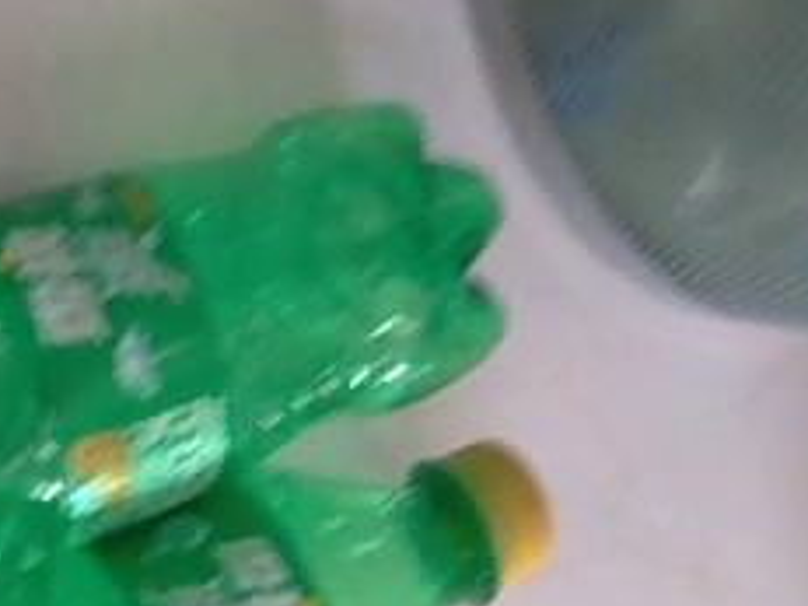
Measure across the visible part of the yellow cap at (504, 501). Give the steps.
Physical span ≈ 2.8 cm
Edge pixels: (475, 445), (539, 570)
Span in the image = sqrt((539 - 475)^2 + (570 - 445)^2) = 140 px
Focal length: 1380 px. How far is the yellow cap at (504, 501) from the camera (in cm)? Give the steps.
Depth = focal length * physical span / span in the image = 1380 * 2.8 / 140 = 27.6 cm
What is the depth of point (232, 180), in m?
0.248
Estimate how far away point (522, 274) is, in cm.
34.0
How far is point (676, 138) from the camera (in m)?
0.289
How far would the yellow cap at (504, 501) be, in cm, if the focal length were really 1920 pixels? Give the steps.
Depth = focal length * physical span / span in the image = 1920 * 2.8 / 140 = 38.4 cm
